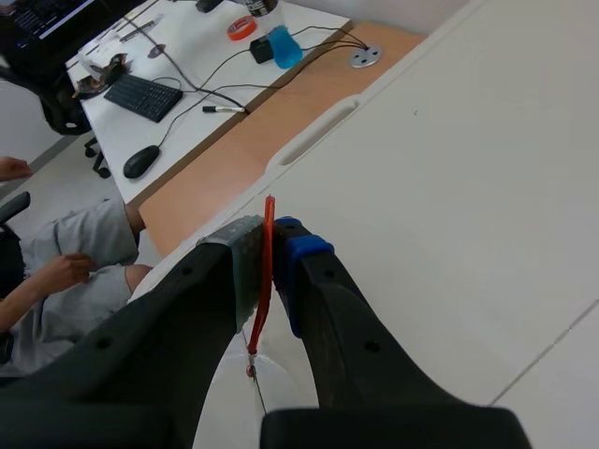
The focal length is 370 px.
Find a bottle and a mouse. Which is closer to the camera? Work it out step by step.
Bottle: at (267, 13), depth: about 77.2 cm
Mouse: at (138, 164), depth: about 85.8 cm
Comparison: 77.2 < 85.8
Closer to the camera: bottle
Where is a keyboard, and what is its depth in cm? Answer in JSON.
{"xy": [151, 100], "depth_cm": 103.6}
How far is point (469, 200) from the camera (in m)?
0.27
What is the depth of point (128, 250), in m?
1.14
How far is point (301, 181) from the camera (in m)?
0.34
